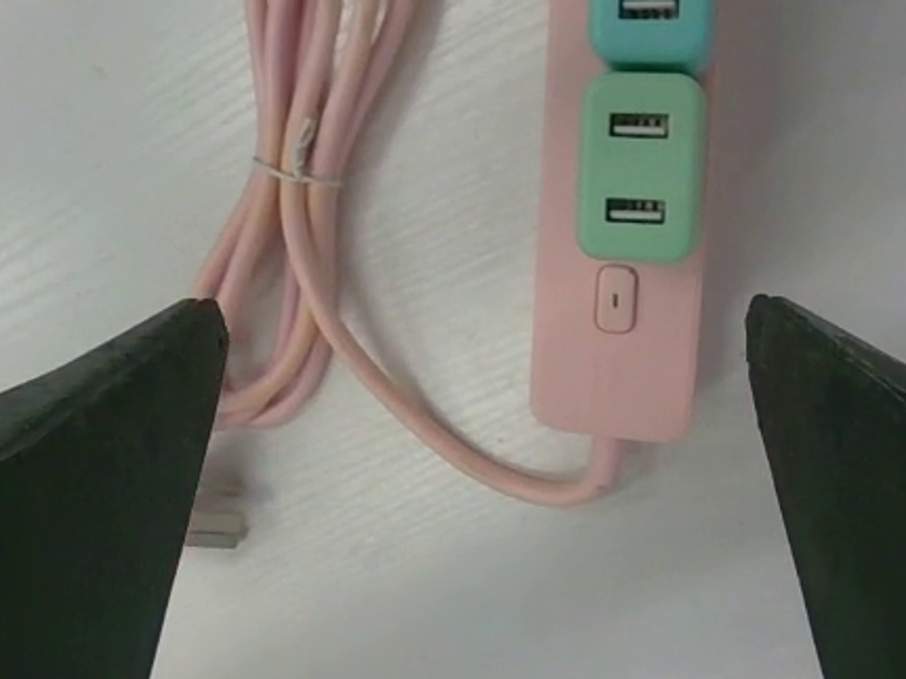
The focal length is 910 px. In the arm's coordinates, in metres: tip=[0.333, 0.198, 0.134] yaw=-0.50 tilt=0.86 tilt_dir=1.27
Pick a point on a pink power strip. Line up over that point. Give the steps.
Pink power strip: pixel (614, 324)
Spot straight below the gripper: (560, 256)
Offset right in the picture ≈ 0.015 m
Offset up in the picture ≈ -0.017 m
Picture right, in the arm's axes = (cos(yaw), sin(yaw)) = (cos(-0.50), sin(-0.50)) = (0.878, -0.479)
Picture up, in the arm's axes = (-sin(yaw), cos(yaw)) = (0.479, 0.878)
Move = offset right × picture right + offset up × picture up = 0.015 × (0.878, -0.479) + (-0.017) × (0.479, 0.878) = (0.005, -0.022) m
Goal = tip + move = (0.333, 0.198) + (0.005, -0.022) = (0.338, 0.176) m
Length of the move = √(0.005² + (-0.022)²) = 0.023 m
Lined up before the move (within 0.02 m)? 0.023 ≥ 0.02, so no
